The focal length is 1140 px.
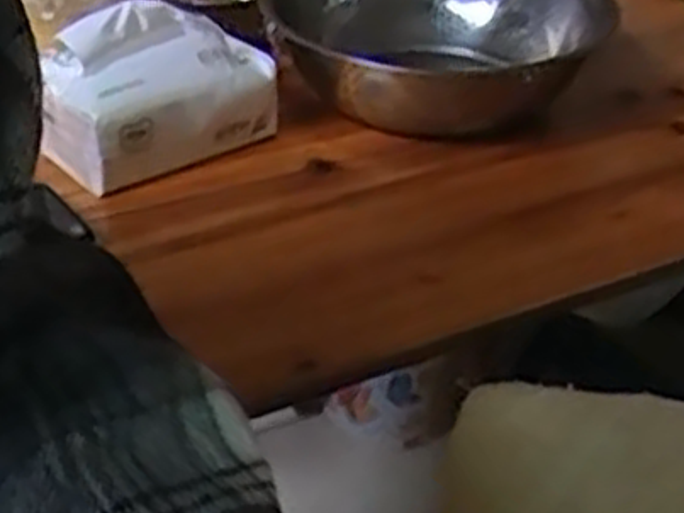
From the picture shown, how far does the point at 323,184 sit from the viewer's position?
775 millimetres

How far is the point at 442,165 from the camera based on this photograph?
0.797 metres

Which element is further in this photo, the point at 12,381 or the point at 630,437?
the point at 630,437

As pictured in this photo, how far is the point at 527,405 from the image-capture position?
61.0 cm

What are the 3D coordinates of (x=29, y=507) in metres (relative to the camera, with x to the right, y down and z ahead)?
(-0.080, 0.064, 0.286)

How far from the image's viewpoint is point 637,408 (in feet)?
1.857

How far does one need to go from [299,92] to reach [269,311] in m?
0.249

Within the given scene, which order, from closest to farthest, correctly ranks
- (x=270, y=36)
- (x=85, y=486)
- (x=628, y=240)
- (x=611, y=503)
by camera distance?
(x=85, y=486), (x=611, y=503), (x=628, y=240), (x=270, y=36)

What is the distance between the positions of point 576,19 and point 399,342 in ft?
1.185

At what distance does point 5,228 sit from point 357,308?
39.0cm

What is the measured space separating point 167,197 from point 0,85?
440 mm

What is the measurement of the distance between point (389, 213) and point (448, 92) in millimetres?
115

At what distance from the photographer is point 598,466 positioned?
563 mm

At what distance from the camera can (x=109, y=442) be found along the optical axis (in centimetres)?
30.2

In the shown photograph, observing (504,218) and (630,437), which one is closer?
(630,437)

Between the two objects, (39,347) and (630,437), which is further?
(630,437)

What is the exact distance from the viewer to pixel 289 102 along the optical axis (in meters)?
0.861

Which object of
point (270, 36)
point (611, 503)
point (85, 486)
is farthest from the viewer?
point (270, 36)

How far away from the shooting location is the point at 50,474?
28.9cm

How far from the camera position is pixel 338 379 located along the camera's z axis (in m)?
0.614

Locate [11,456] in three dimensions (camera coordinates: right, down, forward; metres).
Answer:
(-0.088, 0.053, 0.297)

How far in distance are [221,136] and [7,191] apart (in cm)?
49.5

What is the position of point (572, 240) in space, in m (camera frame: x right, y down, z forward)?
(0.144, -0.010, 0.721)
